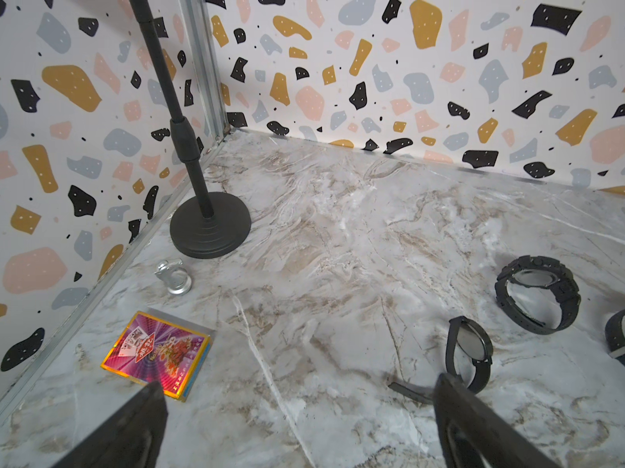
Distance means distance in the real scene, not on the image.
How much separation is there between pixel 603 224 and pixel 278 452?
0.53m

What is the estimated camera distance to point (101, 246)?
0.36 metres

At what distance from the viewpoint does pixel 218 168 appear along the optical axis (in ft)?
1.51

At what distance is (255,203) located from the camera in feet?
1.35

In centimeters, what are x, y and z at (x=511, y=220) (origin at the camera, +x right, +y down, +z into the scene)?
(29.5, -1.7, 41.4)

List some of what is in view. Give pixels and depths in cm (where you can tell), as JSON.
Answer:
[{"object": "black stand", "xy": [209, 231], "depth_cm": 35.0}, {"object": "card box", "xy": [159, 356], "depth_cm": 25.0}, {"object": "slim watch", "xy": [469, 352], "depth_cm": 27.8}, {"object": "metal ring", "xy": [172, 277]}]

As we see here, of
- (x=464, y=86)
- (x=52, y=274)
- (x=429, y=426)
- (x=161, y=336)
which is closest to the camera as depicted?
(x=429, y=426)

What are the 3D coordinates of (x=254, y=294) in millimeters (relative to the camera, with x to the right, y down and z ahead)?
(-71, 70, 312)

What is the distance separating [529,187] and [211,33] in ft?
1.96

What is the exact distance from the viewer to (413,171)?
48.2cm

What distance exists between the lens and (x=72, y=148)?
1.011 ft

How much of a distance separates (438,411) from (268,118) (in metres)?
0.56

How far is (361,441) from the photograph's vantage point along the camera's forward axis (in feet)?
0.76

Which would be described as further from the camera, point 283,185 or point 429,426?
point 283,185

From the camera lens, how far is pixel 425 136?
0.51m

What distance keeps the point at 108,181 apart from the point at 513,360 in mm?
544

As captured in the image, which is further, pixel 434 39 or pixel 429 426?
pixel 434 39

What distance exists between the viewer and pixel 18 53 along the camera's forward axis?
24.6 centimetres
